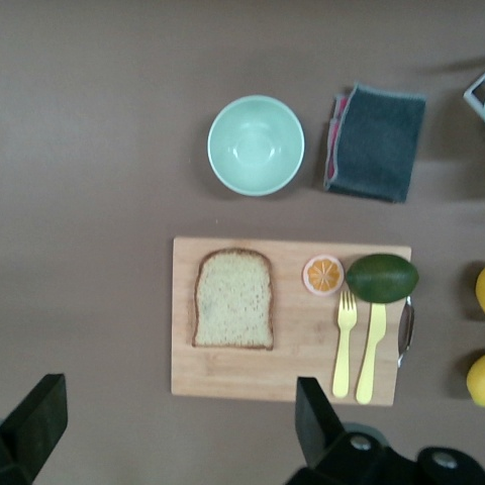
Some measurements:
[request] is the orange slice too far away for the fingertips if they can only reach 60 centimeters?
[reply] No.
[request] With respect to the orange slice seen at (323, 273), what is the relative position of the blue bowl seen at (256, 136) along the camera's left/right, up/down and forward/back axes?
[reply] 9.6 centimeters to the left, then 18.3 centimeters up, then 2.0 centimeters back.
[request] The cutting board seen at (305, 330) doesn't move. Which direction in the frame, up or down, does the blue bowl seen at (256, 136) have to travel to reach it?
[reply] Down.
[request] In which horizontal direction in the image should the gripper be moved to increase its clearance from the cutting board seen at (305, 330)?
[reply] Left.
